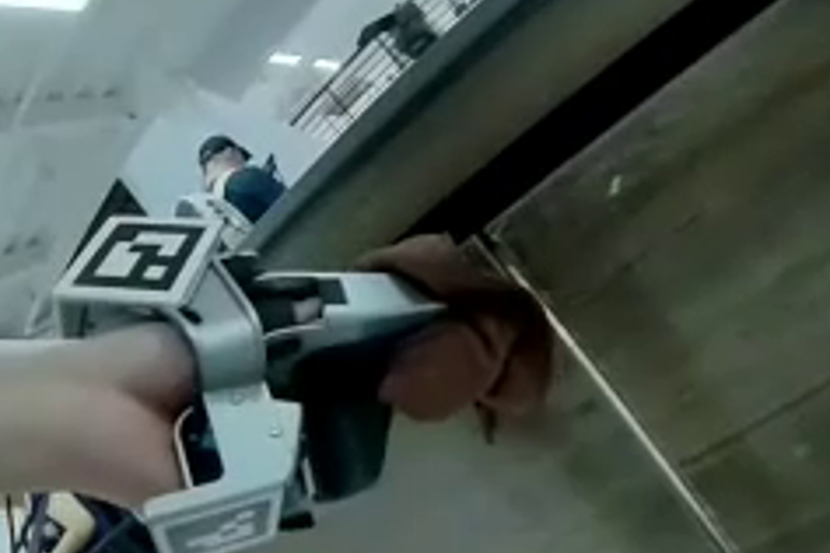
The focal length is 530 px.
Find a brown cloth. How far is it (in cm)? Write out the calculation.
Location: (488, 362)
Opposite edges: (444, 236), (473, 408)
Apparent size = √((473 - 444)² + (408 - 236)²) = 174 px
Real size ≈ 8.9 cm
Depth = focal length · real size / apparent size = 530 · 8.9 / 174 = 27.1 cm
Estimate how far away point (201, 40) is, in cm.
332.1
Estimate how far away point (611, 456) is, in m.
0.339
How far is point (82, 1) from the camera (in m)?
1.891
